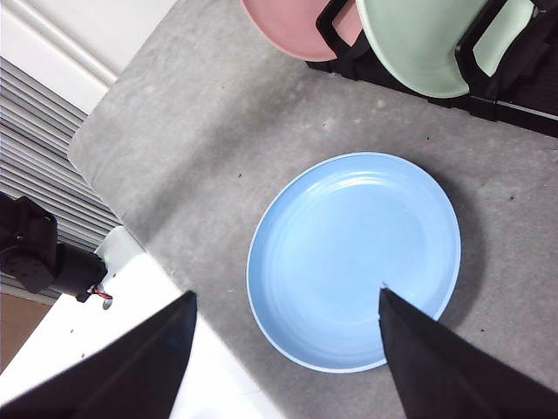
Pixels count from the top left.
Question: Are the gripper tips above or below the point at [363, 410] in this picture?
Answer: Above.

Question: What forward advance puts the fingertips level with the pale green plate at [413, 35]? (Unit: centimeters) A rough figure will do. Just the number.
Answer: 25

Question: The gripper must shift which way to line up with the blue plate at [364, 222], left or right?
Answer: right

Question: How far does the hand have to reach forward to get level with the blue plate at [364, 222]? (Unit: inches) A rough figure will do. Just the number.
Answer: 9

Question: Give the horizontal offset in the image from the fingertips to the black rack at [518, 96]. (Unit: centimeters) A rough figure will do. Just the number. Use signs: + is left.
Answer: -20

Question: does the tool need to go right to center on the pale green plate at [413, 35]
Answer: Yep.

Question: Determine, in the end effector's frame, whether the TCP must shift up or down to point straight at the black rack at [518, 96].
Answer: up

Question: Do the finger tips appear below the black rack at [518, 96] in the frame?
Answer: Yep.

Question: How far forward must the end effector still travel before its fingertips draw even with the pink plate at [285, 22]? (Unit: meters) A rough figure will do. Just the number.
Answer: 0.38

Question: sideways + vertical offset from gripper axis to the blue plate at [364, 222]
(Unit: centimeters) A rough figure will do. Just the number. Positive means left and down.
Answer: (-7, 7)

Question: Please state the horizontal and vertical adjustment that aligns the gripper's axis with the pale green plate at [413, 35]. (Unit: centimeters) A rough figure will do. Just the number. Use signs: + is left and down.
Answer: (-10, -9)

